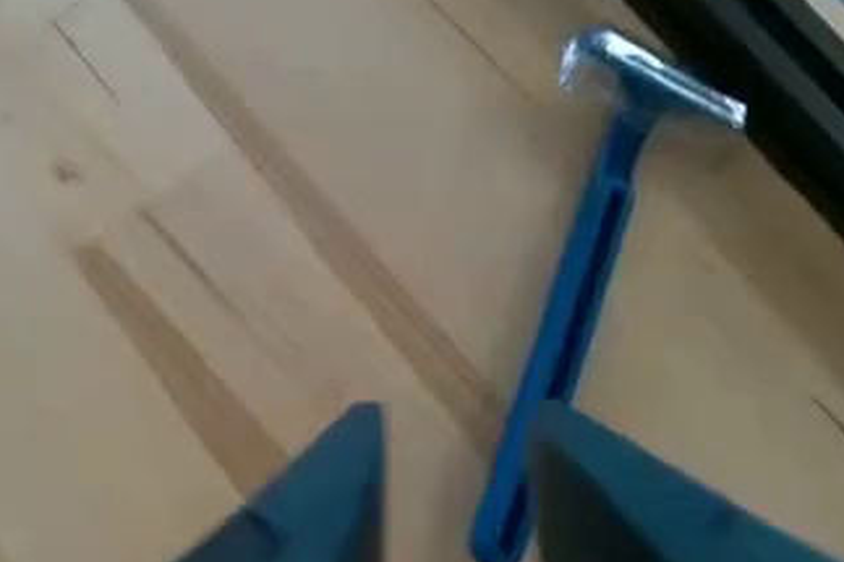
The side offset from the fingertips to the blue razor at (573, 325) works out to 0.029 metres right.
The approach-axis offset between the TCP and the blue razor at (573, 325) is 0.069 metres.
